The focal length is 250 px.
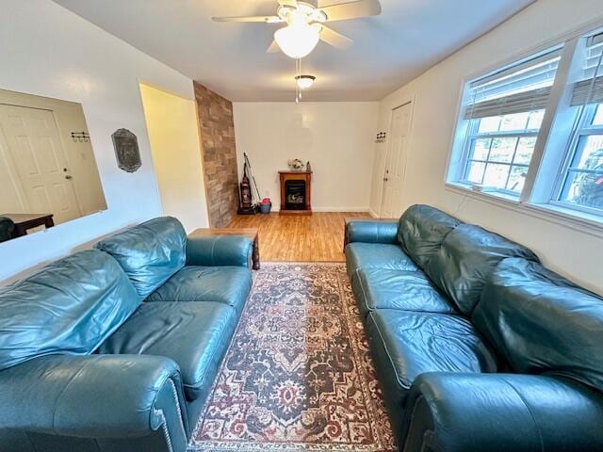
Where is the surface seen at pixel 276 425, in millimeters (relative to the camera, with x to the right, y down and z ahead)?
(-132, 1051, 1301)

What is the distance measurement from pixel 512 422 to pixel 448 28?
95.5 inches

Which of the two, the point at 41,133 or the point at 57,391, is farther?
the point at 41,133

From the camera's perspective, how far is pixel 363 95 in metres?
4.45

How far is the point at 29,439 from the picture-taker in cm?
91

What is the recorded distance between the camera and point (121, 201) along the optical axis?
6.96 ft

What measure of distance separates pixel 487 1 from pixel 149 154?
2910 mm

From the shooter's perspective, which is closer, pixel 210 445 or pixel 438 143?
pixel 210 445

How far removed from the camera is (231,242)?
7.13ft

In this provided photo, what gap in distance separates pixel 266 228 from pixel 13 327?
3.57 meters

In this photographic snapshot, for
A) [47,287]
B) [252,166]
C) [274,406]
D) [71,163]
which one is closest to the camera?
[47,287]

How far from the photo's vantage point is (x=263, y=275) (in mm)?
2764

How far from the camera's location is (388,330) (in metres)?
1.36

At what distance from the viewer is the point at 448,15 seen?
1672mm

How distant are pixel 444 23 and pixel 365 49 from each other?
69cm

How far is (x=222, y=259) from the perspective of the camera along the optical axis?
2135 millimetres

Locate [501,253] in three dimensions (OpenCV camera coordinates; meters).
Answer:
(1.24, 0.17, 1.53)

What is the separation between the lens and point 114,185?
205 centimetres

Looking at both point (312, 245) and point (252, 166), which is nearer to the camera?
point (312, 245)

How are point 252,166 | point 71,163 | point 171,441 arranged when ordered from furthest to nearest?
1. point 252,166
2. point 71,163
3. point 171,441

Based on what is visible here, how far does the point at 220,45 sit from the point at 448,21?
1.78m

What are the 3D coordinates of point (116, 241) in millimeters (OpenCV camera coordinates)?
(-1227, 103, 1636)

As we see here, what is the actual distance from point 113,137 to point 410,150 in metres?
3.43
